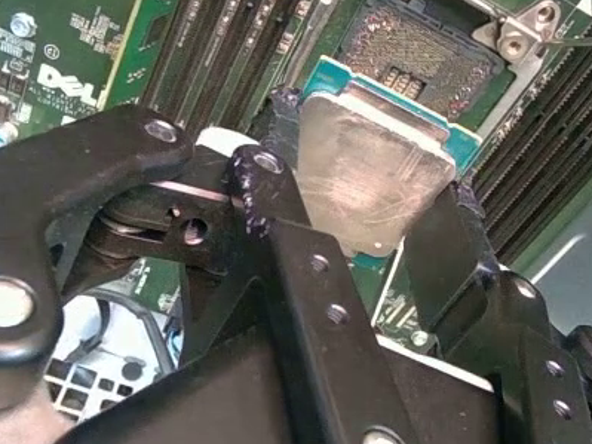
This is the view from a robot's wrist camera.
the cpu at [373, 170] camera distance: 0.145 meters
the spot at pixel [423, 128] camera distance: 0.140 meters
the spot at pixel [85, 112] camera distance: 0.214 meters
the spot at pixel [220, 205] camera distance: 0.105 meters
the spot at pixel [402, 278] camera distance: 0.253 meters
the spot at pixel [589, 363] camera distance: 0.105 meters
